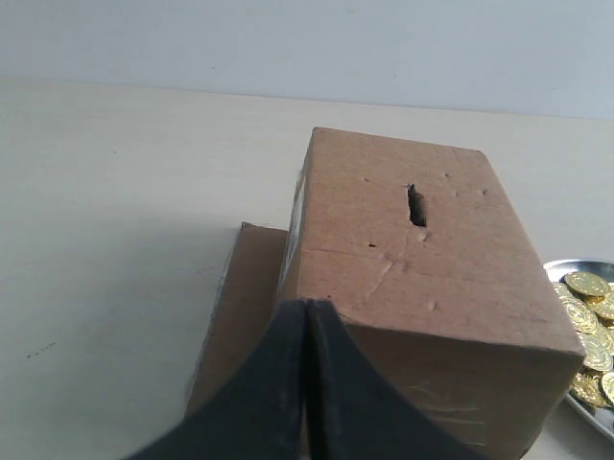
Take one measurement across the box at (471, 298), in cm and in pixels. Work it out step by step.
Real size ≈ 19.3 cm
Edge pixels: (304, 165), (572, 378)
Apparent size = √((572 - 304)² + (378 - 165)²) = 342 px
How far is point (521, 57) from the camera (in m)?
0.683
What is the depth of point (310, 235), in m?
0.256
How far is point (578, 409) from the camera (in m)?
0.295
